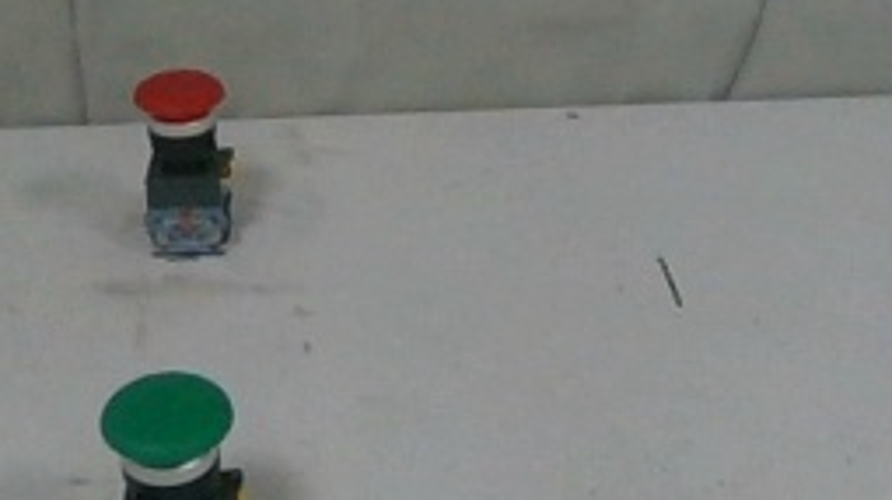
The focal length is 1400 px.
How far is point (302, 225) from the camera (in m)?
0.63
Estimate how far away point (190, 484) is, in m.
0.41
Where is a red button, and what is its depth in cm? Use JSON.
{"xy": [173, 96], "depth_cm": 58.6}
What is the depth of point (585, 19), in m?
0.69
